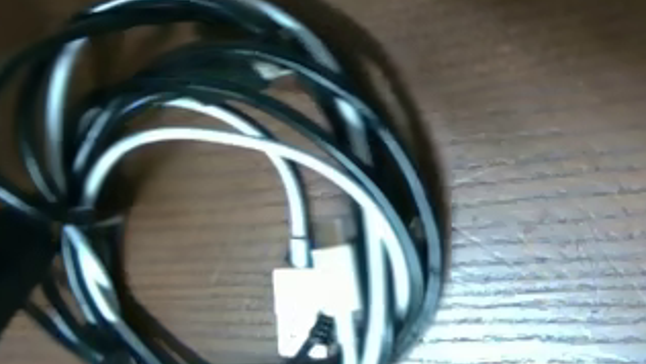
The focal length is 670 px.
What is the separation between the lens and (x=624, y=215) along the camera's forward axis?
152 mm

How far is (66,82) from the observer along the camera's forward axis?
0.637 feet

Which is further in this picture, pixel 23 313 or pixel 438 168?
pixel 23 313

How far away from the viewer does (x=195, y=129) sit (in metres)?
0.182

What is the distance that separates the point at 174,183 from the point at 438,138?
0.078 metres

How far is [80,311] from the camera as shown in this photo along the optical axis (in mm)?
209

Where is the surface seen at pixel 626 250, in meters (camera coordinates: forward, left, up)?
(0.153, -0.073, -0.016)

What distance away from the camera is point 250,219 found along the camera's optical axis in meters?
0.188

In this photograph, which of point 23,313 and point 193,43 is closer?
point 193,43

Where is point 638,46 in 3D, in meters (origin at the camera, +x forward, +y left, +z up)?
(0.144, -0.072, 0.031)

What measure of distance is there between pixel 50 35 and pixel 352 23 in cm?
8.5

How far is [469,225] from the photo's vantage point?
0.544ft

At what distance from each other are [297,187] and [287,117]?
2.1 centimetres

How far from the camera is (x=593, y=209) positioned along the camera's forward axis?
0.505 feet

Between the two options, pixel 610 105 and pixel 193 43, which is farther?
pixel 193 43

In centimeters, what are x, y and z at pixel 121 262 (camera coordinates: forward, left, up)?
(20.7, 6.0, -2.4)

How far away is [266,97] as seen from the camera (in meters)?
0.170

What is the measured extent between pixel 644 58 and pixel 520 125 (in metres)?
0.032

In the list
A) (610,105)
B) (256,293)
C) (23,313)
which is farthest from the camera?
(23,313)

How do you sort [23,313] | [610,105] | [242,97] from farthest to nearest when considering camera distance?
[23,313] → [242,97] → [610,105]

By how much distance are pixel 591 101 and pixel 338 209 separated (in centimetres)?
7.0

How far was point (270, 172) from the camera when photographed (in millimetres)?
183
